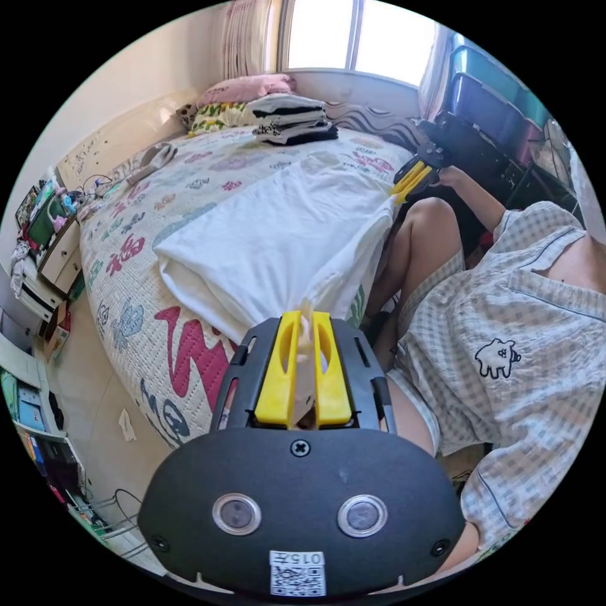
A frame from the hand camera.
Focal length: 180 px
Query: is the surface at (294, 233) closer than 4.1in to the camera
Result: no
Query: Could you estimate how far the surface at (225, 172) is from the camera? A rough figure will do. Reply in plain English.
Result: The camera depth at the surface at (225, 172) is 15in.
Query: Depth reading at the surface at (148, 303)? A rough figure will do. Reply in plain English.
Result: From the lens, the surface at (148, 303) is about 8in away.
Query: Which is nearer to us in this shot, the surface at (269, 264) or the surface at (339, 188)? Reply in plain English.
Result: In this photo, of the surface at (269, 264) and the surface at (339, 188), the one closer to the camera is the surface at (269, 264).
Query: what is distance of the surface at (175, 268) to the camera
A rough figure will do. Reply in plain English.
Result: The picture puts the surface at (175, 268) at a depth of 9in.
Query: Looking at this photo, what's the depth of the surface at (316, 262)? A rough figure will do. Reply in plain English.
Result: The surface at (316, 262) sits 9in from the camera.
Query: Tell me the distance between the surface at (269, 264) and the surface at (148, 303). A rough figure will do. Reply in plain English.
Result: The estimated distance from the surface at (148, 303) to the surface at (269, 264) is 8in.
